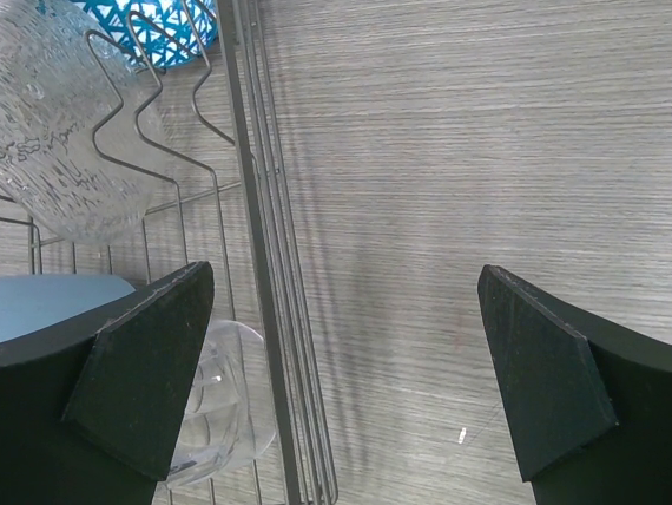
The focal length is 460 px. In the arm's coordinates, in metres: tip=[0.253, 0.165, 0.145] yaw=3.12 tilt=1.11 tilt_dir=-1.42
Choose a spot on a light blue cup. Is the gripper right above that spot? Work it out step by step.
Light blue cup: pixel (13, 307)
Going straight down, the gripper lands at: (419, 296)
Error right in the image ≈ -0.157 m
Error up in the image ≈ -0.008 m
Image right, in the arm's axes = (cos(yaw), sin(yaw)) = (cos(3.12), sin(3.12)) = (-1.000, 0.022)
Image up, in the arm's axes = (-sin(yaw), cos(yaw)) = (-0.022, -1.000)
Move = error right × image right + error up × image up = -0.157 × (-1.000, 0.022) + (-0.008) × (-0.022, -1.000) = (0.157, 0.005) m
Goal = tip + move = (0.253, 0.165) + (0.157, 0.005) = (0.410, 0.170) m
Distance to move = √(0.157² + 0.005²) = 0.157 m
Lined up (within 0.02 m)? 0.157 ≥ 0.02, so no
